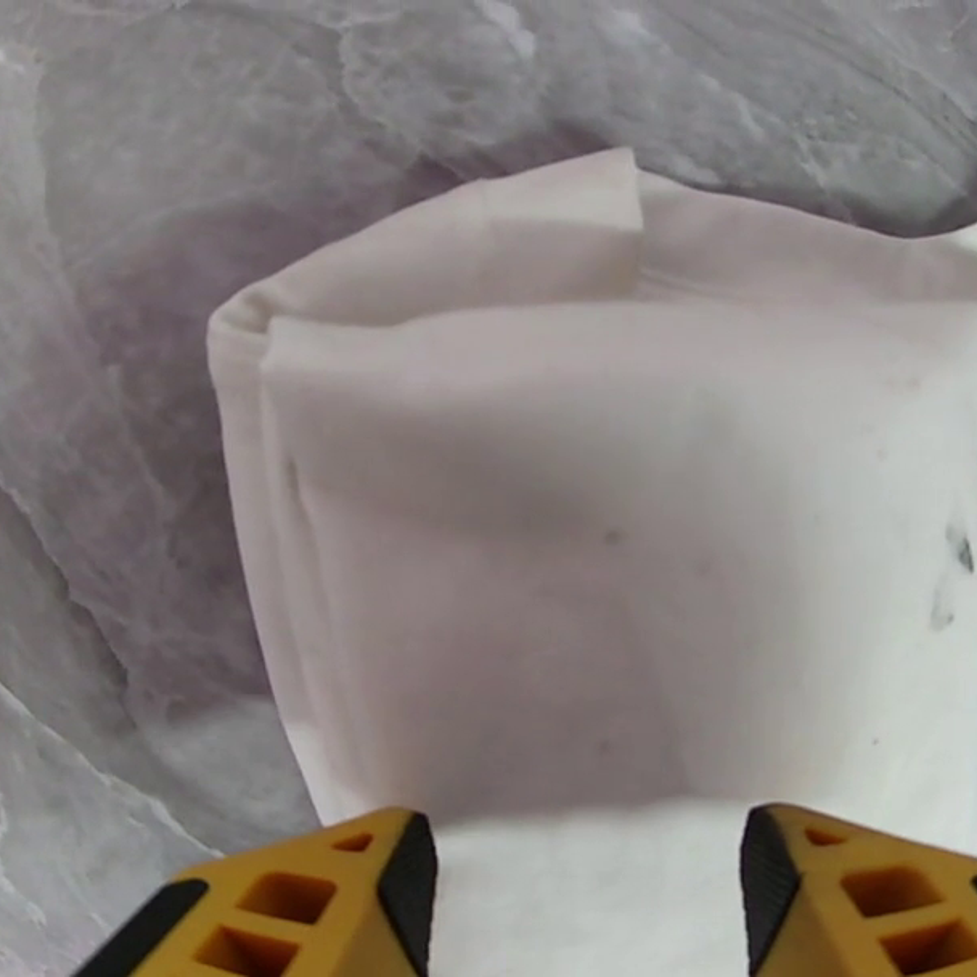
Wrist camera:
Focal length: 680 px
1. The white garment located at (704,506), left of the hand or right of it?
right
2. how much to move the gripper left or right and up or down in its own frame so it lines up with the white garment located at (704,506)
0.6 inches right / 1.5 inches up
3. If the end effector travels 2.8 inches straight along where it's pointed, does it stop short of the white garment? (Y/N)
N
